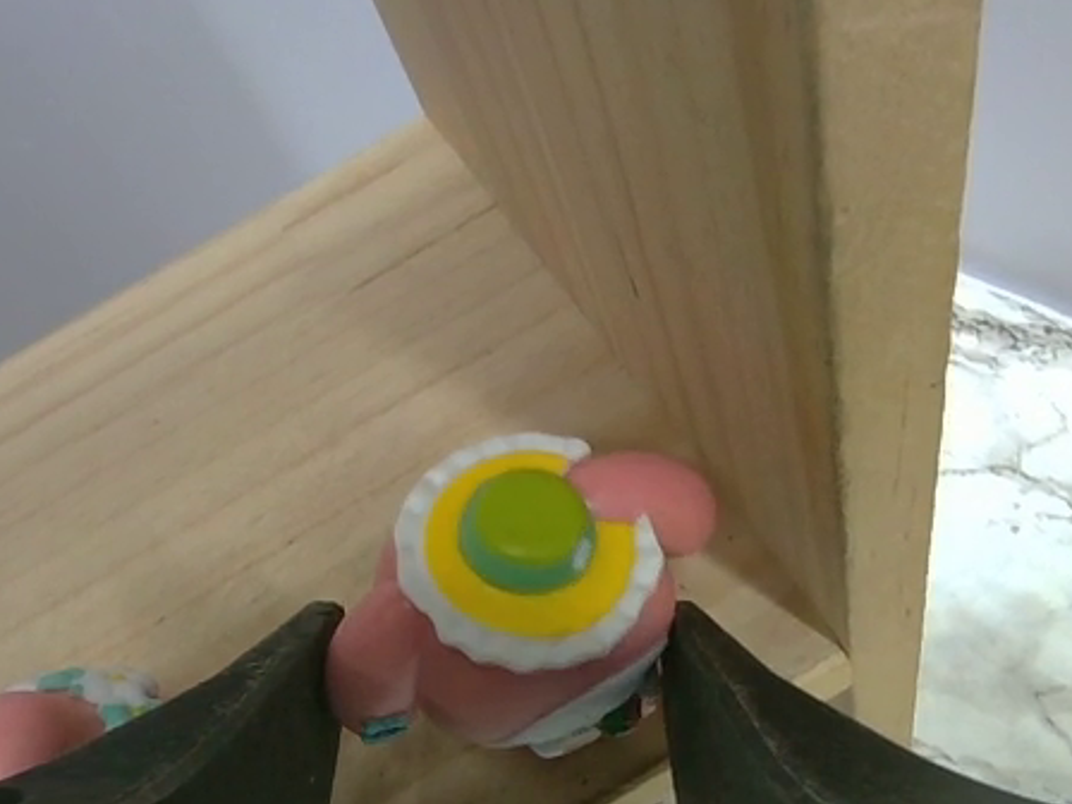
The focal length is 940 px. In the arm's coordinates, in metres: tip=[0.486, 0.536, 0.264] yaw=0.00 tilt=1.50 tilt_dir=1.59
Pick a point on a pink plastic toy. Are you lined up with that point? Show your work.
Pink plastic toy: at (515, 616)
Where the gripper would land if it went straight down: (501, 627)
Error right in the picture ≈ 0.011 m
Error up in the picture ≈ -0.015 m
Picture right, in the arm's axes = (cos(yaw), sin(yaw)) = (cos(0.00), sin(0.00)) = (1.000, 0.000)
Picture up, in the arm's axes = (-sin(yaw), cos(yaw)) = (0.000, 1.000)
Move = error right * picture right + error up * picture up = 0.011 * (1.000, 0.000) + (-0.015) * (0.000, 1.000) = (0.011, -0.015) m
New position = tip + move = (0.486, 0.536) + (0.011, -0.015) = (0.497, 0.521) m
Length of the move = sqrt(0.011^2 + (-0.015)^2) = 0.019 m
Lined up (within 0.02 m)? 0.019 < 0.02, so yes
